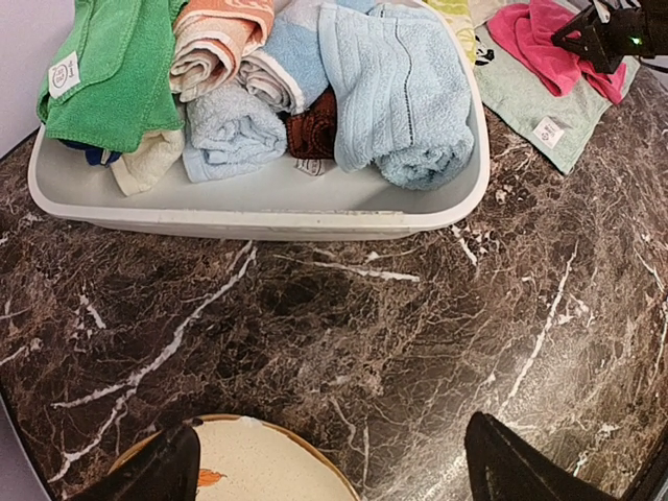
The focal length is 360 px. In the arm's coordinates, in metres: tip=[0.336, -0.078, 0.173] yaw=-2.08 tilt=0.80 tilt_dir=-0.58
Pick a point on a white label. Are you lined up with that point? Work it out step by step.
White label: pixel (64, 73)
Where the gripper would land if it went straight down: (316, 408)
Gap right in the picture ≈ -0.173 m
Gap up in the picture ≈ 0.193 m
Picture right, in the arm's axes = (cos(yaw), sin(yaw)) = (cos(-2.08), sin(-2.08)) = (-0.487, -0.873)
Picture up, in the arm's axes = (-sin(yaw), cos(yaw)) = (0.873, -0.487)
Move = gap right × picture right + gap up × picture up = -0.173 × (-0.487, -0.873) + 0.193 × (0.873, -0.487) = (0.253, 0.057) m
Target = tip + move = (0.336, -0.078) + (0.253, 0.057) = (0.589, -0.021) m
Length of the move = √(0.253² + 0.057²) = 0.259 m
Lined up (within 0.02 m)? 0.259 ≥ 0.02, so no
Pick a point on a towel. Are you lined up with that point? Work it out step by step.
Towel: pixel (235, 135)
Where the gripper would land if it went straight down: (316, 408)
Gap right in the picture ≈ -0.066 m
Gap up in the picture ≈ 0.207 m
Picture right, in the arm's axes = (cos(yaw), sin(yaw)) = (cos(-2.08), sin(-2.08)) = (-0.487, -0.873)
Picture up, in the arm's axes = (-sin(yaw), cos(yaw)) = (0.873, -0.487)
Move = gap right × picture right + gap up × picture up = -0.066 × (-0.487, -0.873) + 0.207 × (0.873, -0.487) = (0.213, -0.043) m
Target = tip + move = (0.336, -0.078) + (0.213, -0.043) = (0.549, -0.121) m
Length of the move = √(0.213² + (-0.043)²) = 0.217 m
Lined up (within 0.02 m)? 0.217 ≥ 0.02, so no
